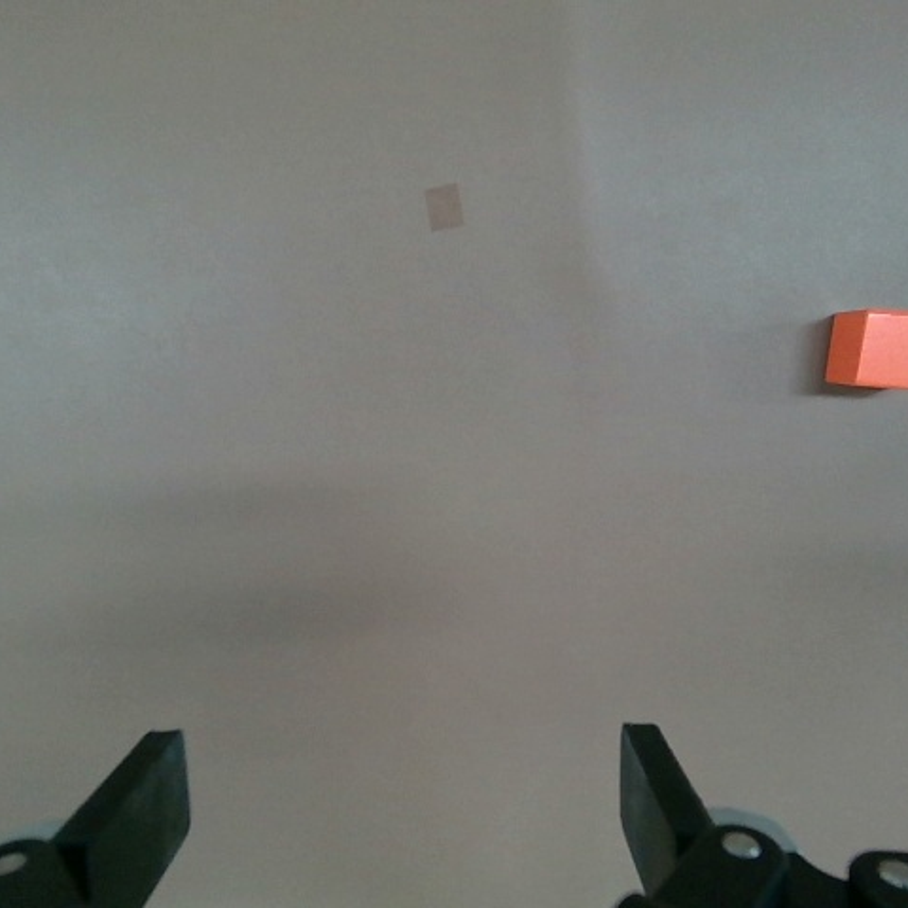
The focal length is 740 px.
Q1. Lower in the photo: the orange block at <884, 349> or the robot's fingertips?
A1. The robot's fingertips are lower in the photo.

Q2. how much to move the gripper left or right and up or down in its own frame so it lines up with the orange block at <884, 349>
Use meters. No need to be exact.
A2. The gripper should go 0.29 m right and 0.11 m up.

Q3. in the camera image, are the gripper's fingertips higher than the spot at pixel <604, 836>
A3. Yes.

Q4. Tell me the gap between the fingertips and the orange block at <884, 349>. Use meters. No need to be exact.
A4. Distance is 0.44 m.

